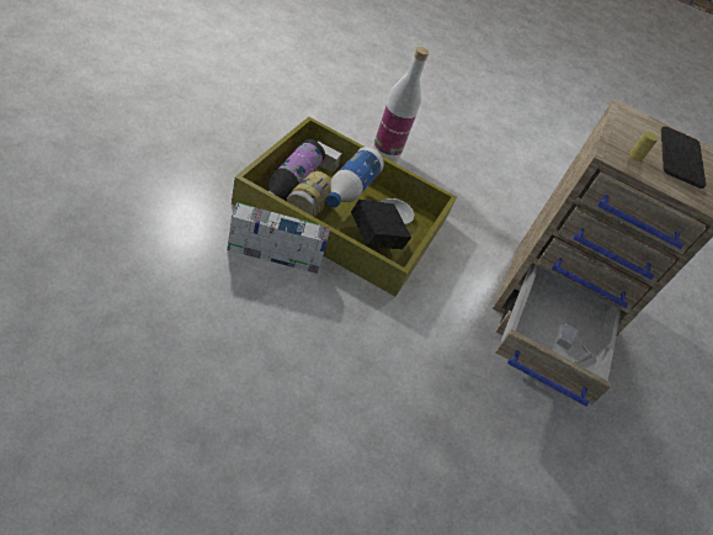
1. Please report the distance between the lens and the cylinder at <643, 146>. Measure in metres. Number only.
1.00
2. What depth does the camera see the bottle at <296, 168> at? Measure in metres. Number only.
1.32
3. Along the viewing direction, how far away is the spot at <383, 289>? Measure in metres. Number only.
1.24
